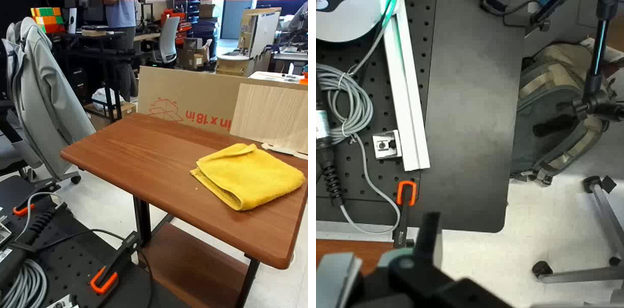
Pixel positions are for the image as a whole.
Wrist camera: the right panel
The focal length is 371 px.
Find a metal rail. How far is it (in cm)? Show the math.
Pixel: (405, 91)
Opposite edges: (391, 87), (417, 84)
Size in pixels = √((417 - 391)² + (87 - 84)²) = 26 px
True size ≈ 3.8 cm
Distance = focal length · true size / size in pixels = 371 · 3.8 / 26 = 54.2 cm
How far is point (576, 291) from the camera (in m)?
1.498
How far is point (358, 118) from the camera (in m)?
0.533
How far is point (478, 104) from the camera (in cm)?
58.4
